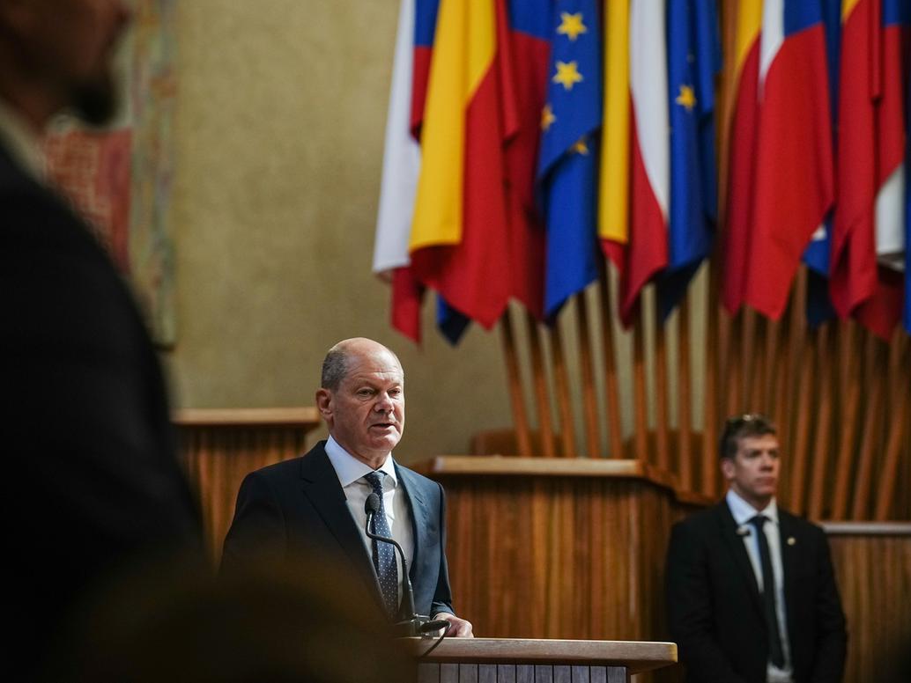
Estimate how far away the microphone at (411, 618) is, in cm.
683.2
